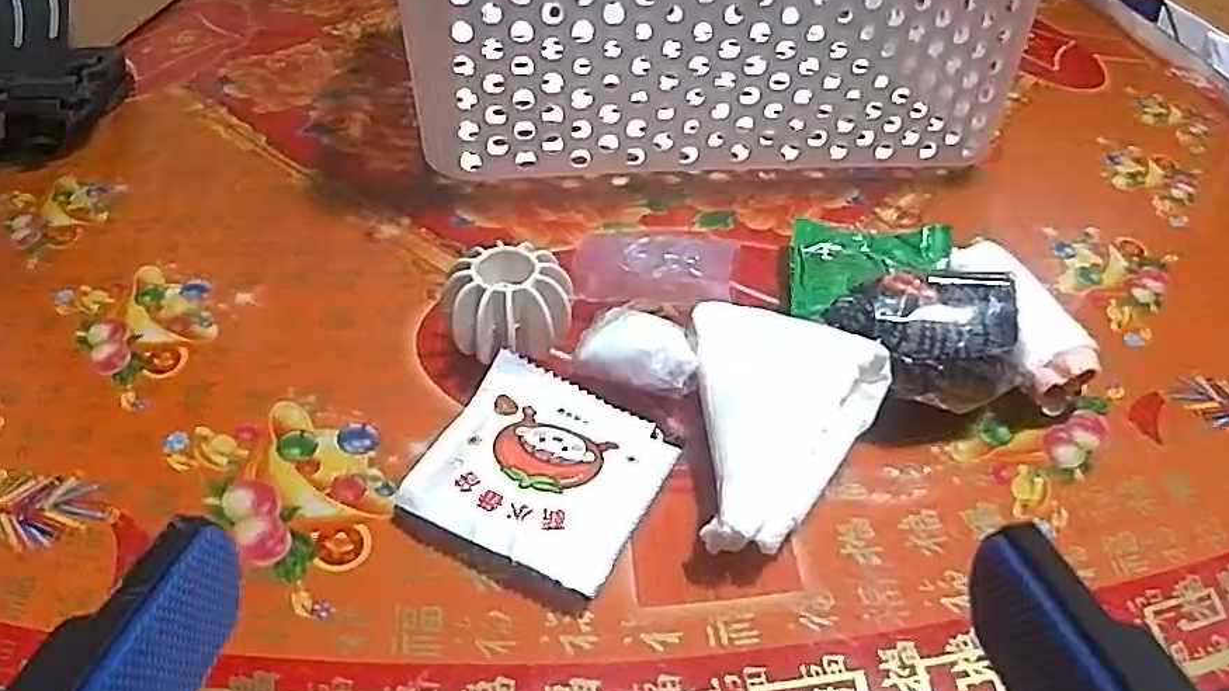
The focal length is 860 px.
If the ratio of the length of the white perforated basket at column 608, row 9 to the length of the white tissue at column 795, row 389 were reported as greater than 1, would that be an error?
no
Which would hide a larger part of the camera image when carried close to the lens, the white tissue or the white perforated basket at column 608, row 9?
the white perforated basket
